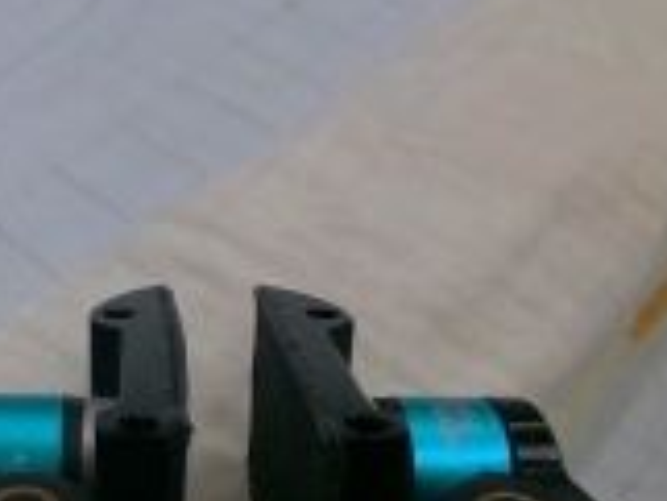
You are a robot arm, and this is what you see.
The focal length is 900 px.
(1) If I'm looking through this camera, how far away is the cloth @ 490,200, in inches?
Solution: Roughly 6.1in.
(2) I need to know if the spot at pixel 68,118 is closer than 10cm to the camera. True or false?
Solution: false
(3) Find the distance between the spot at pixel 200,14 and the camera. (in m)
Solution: Approximately 0.222m.
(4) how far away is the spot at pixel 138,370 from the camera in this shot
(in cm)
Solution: Looks like 8.3cm.
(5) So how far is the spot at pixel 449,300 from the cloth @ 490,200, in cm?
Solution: approx 2.4cm
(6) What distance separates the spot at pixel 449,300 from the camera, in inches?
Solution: Somewhere near 5.4in.
